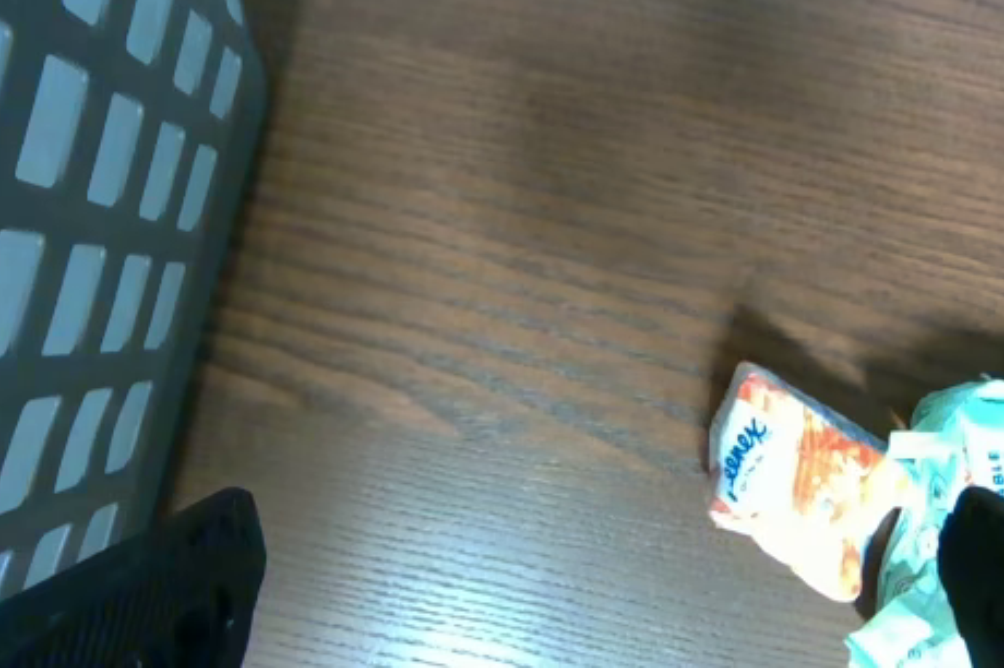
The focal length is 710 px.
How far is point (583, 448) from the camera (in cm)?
25.6
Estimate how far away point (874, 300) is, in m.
0.26
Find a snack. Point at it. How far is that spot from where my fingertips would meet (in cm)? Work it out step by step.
Where the fingertips would meet: pixel (592, 527), depth ≈ 9.5 cm
Snack: pixel (808, 483), depth ≈ 21.6 cm
Forward = object depth − fingertip depth = 21.6 − 9.5 = 12.1 cm
Right of the fingertips ≈ 6.5 cm
Down from the fingertips ≈ 2.9 cm
Straight-line distance = √(forward² + right² + down²) = √(12.1² + 6.5² + 2.9²) = 14.0 cm
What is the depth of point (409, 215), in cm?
26.3
